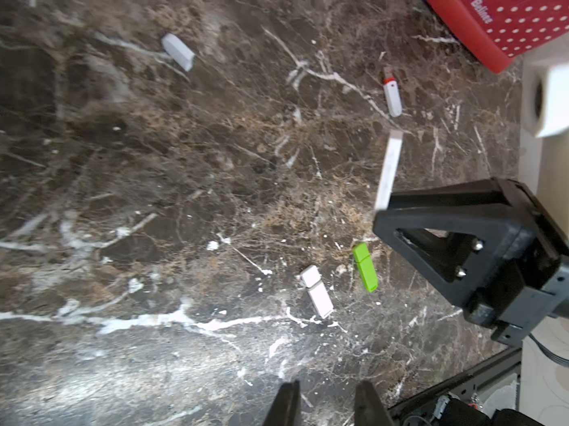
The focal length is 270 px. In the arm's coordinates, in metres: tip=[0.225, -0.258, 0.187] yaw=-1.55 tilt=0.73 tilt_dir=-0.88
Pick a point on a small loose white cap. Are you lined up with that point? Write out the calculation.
Small loose white cap: pixel (177, 51)
Spot straight below the gripper: (211, 297)
Gap right in the picture ≈ -0.024 m
Gap up in the picture ≈ 0.183 m
Picture right, in the arm's axes = (cos(yaw), sin(yaw)) = (cos(-1.55), sin(-1.55)) = (0.021, -1.000)
Picture up, in the arm's axes = (-sin(yaw), cos(yaw)) = (1.000, 0.021)
Move = gap right * picture right + gap up * picture up = -0.024 * (0.021, -1.000) + 0.183 * (1.000, 0.021) = (0.182, 0.028) m
New position = tip + move = (0.225, -0.258) + (0.182, 0.028) = (0.407, -0.230) m
Distance to move = sqrt(0.182^2 + 0.028^2) = 0.184 m
Lined up (within 0.02 m)? 0.184 >= 0.02, so no
